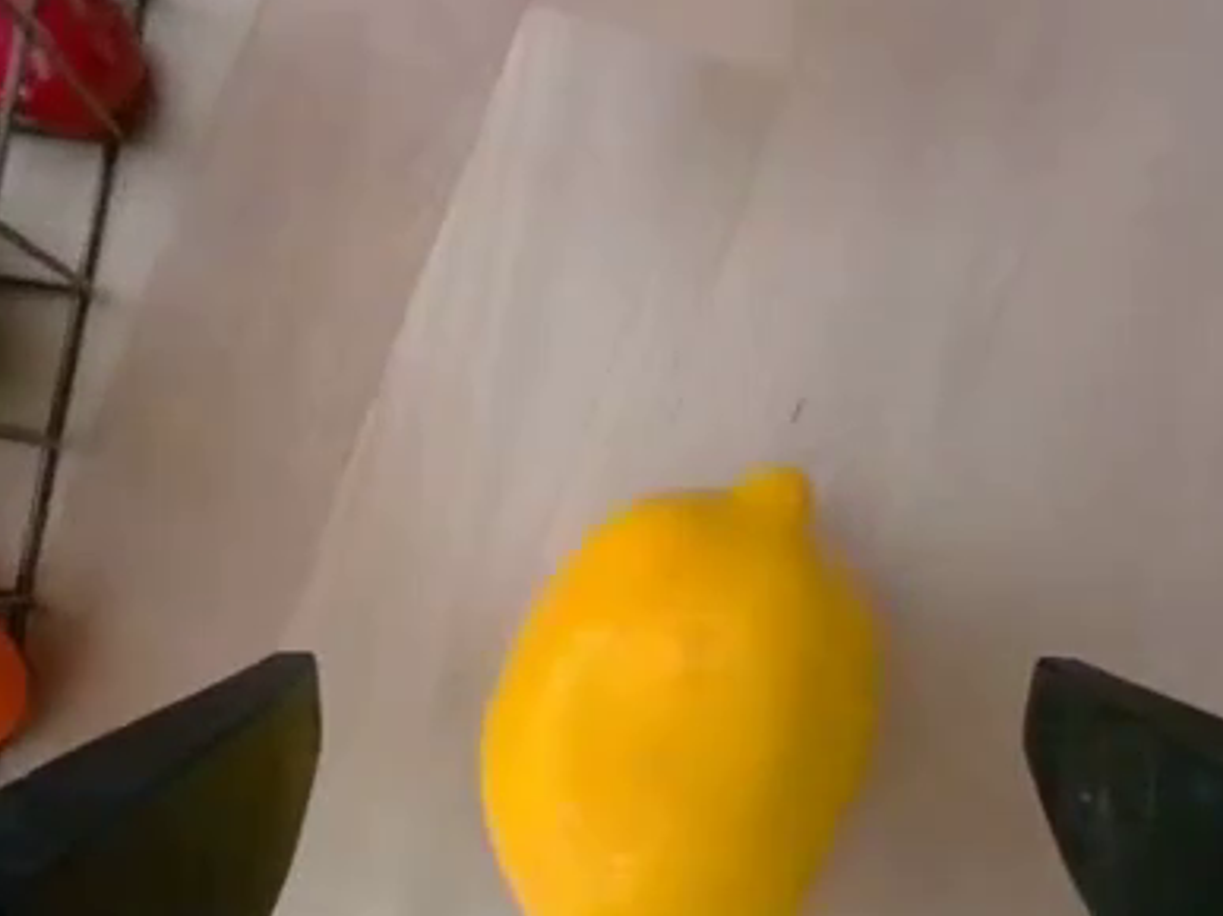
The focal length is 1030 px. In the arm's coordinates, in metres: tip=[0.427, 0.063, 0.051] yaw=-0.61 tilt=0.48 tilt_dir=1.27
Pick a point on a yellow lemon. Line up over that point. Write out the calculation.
Yellow lemon: at (684, 731)
Where the gripper would land: (692, 693)
Error right in the picture ≈ -0.002 m
Error up in the picture ≈ -0.005 m
Picture right, in the arm's axes = (cos(yaw), sin(yaw)) = (cos(-0.61), sin(-0.61)) = (0.820, -0.573)
Picture up, in the arm's axes = (-sin(yaw), cos(yaw)) = (0.573, 0.820)
Move = error right × picture right + error up × picture up = -0.002 × (0.820, -0.573) + (-0.005) × (0.573, 0.820) = (-0.005, -0.003) m
New position = tip + move = (0.427, 0.063) + (-0.005, -0.003) = (0.422, 0.060) m
Distance to move = √((-0.005)² + (-0.003)²) = 0.006 m
Already lined up (within 0.02 m)? 0.006 < 0.02, so yes
